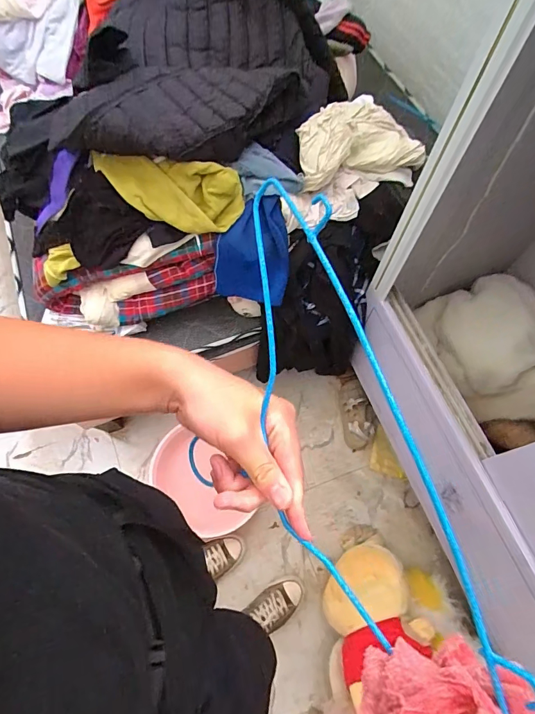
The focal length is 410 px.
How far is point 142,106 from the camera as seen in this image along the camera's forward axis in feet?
2.656

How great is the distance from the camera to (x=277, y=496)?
31.8 cm

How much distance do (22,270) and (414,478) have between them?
4.659ft

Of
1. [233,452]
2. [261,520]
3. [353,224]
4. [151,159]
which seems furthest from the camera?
[261,520]

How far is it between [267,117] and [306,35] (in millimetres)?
308

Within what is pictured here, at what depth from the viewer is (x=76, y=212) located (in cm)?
93.2

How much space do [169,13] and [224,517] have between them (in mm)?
1274

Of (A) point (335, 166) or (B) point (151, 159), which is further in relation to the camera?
(A) point (335, 166)

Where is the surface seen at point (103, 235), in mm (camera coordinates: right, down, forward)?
(-379, -281, 946)

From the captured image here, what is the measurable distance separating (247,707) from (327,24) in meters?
1.608

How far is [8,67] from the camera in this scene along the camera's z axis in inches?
56.09

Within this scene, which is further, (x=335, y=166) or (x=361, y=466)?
(x=361, y=466)

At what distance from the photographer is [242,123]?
2.966 ft

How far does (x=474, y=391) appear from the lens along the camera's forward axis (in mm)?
1153

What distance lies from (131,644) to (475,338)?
1113 mm

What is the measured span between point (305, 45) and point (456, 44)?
2.022 ft

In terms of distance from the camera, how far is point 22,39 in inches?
54.10

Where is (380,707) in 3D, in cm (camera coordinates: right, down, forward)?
(7.4, 22.8, 26.6)

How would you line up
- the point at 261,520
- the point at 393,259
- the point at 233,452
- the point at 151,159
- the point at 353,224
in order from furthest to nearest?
the point at 261,520
the point at 353,224
the point at 393,259
the point at 151,159
the point at 233,452

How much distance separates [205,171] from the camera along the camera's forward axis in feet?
2.888

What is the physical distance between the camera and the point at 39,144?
0.900 m

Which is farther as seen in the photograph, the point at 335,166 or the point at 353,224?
the point at 353,224

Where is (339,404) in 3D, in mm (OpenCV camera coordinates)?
(253, 167, 1449)
